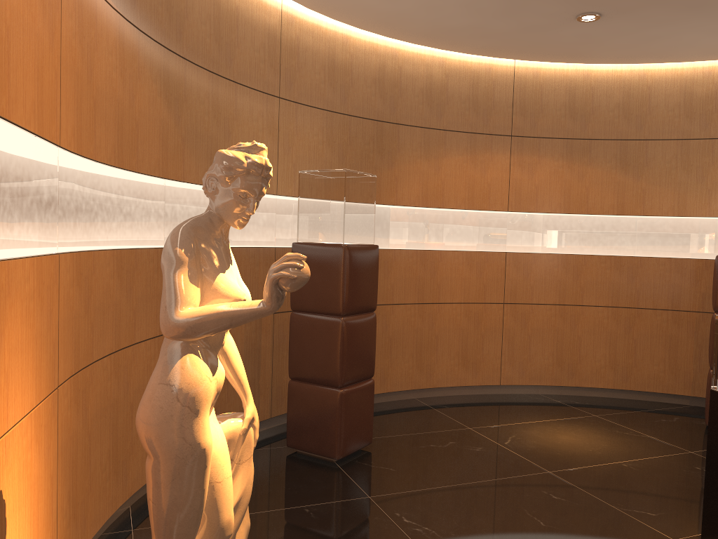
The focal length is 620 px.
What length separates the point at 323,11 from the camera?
16.1 feet

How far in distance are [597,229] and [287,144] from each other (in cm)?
331

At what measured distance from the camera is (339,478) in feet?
13.1

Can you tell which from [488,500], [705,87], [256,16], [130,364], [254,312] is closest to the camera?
[254,312]

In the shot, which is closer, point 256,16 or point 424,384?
point 256,16

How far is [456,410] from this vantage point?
5663 mm

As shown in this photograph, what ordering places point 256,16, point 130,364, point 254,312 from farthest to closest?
point 256,16
point 130,364
point 254,312

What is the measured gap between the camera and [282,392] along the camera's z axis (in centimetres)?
500

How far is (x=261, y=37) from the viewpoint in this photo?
4.57 meters

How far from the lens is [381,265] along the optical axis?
225 inches

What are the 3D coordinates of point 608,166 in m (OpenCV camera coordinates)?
(2.48, -1.02, 6.19)

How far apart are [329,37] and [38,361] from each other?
3.87 meters

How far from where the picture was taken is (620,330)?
625 cm

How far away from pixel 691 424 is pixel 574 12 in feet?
11.9

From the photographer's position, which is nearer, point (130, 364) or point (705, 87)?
point (130, 364)

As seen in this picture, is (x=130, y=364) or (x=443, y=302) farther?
(x=443, y=302)

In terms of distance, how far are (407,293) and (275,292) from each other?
425 centimetres

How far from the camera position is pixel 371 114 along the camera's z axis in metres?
5.54

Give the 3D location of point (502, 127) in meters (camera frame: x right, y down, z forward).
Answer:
(1.41, -1.40, 6.13)

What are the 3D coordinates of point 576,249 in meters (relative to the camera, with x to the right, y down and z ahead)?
(2.19, -0.20, 6.27)

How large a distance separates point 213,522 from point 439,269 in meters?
4.33

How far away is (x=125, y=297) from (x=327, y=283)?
140cm

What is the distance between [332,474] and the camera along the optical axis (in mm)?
4060
